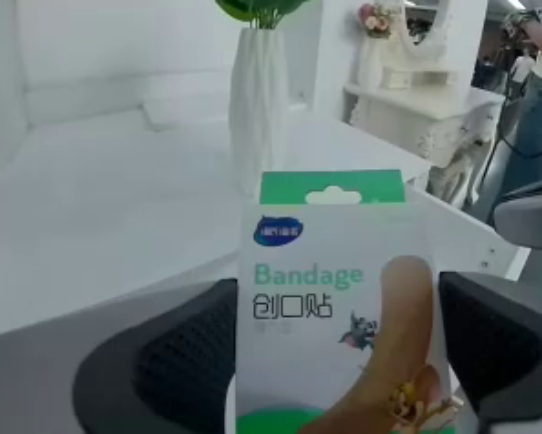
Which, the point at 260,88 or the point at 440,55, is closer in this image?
the point at 260,88

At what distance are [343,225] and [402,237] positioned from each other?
0.071ft

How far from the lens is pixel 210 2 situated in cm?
59.9

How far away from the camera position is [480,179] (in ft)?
4.91

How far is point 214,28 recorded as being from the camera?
0.65 metres

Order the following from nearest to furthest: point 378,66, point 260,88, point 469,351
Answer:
1. point 469,351
2. point 260,88
3. point 378,66

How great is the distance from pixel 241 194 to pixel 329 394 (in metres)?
0.32

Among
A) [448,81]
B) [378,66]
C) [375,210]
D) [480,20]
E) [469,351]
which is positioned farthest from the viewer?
[480,20]

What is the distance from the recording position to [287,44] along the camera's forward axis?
67.9cm

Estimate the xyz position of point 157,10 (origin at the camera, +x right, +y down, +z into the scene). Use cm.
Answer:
(-30.6, -48.4, 55.4)

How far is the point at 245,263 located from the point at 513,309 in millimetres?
79

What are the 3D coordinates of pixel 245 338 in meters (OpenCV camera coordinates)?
(-0.009, 0.038, 0.087)

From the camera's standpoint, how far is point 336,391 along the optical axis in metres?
0.08

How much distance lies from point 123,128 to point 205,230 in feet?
1.27

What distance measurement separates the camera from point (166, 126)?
0.55m

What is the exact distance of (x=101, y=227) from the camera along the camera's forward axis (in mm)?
318

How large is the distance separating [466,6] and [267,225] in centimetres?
209.1

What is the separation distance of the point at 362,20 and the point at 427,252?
0.99 m

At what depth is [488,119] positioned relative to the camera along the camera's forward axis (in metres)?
1.07

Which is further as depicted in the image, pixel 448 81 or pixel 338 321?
pixel 448 81

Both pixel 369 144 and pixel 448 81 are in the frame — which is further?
pixel 448 81

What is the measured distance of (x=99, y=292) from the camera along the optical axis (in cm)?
24.9

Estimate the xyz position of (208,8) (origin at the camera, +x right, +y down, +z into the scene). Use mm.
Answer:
(-192, -537, 607)
